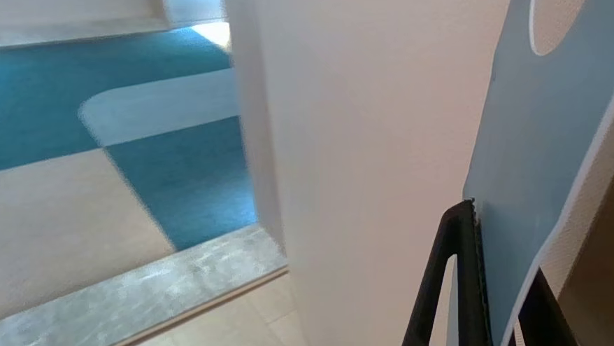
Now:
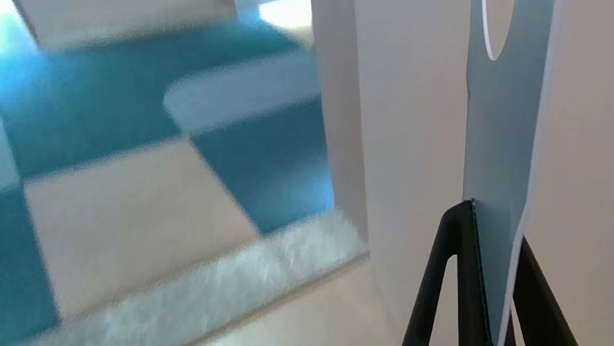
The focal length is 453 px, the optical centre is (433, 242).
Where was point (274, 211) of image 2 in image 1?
[192, 224]
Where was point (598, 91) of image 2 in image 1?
[409, 70]
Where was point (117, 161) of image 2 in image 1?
[19, 170]
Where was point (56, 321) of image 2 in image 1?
out of view
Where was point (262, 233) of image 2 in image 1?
[176, 247]
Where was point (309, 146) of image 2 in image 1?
[235, 161]
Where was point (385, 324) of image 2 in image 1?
[300, 339]
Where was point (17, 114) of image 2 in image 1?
out of view
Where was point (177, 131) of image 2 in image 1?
[92, 141]
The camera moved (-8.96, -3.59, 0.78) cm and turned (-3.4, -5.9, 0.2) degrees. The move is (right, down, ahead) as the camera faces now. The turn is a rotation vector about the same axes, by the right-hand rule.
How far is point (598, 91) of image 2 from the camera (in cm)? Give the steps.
Same point in image 1: (409, 70)
Lens distortion: small
Without the rotation = (409, 70) rotated by (3.4, 5.9, -0.2) degrees = (455, 39)
Shift in x = 455 - 598 = -143 px
Pixels from centre = 455 - 433 = 22 px
Depth = (focal length × move right - pixels from centre × move ahead) / shift = (453 × (-8.96) - 22 × 0.78) / (-143) = (-4058.88 - 17.16) / (-143) = -4076.04 / (-143) = 28.5 cm
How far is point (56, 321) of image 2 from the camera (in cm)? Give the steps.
Same point in image 1: out of view, so can't triangulate
Depth by eye ≈ 110.9 cm
